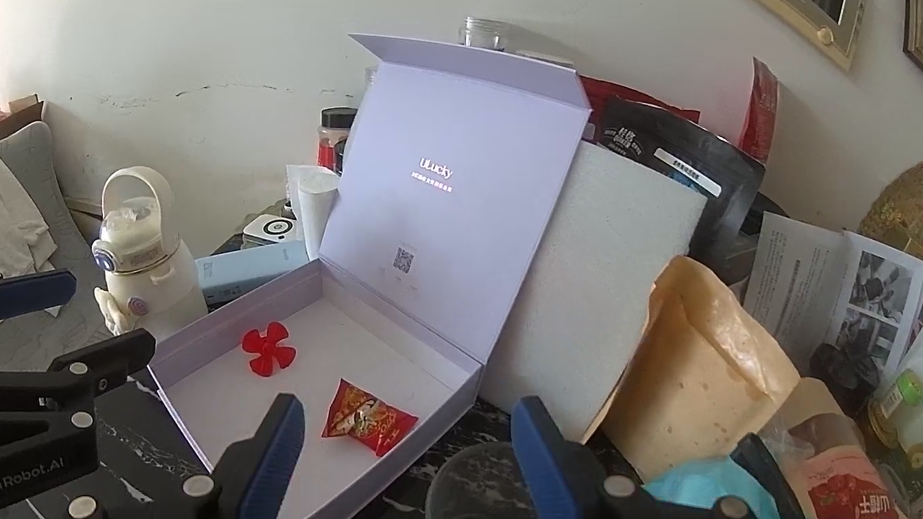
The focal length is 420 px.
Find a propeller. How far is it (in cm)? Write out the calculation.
Location: (269, 348)
Edges: (260, 330), (278, 370)
Apparent size = √((278 - 260)² + (370 - 330)²) = 44 px
Real size ≈ 4.4 cm
Depth = focal length · real size / apparent size = 420 · 4.4 / 44 = 42.0 cm
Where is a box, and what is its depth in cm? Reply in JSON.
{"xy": [245, 310], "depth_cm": 41.2}
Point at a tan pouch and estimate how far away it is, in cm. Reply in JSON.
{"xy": [696, 365], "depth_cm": 24.1}
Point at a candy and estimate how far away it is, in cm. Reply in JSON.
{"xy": [368, 417], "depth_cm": 33.7}
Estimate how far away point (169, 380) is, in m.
0.368
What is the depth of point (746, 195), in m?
0.226
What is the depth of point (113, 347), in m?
0.133
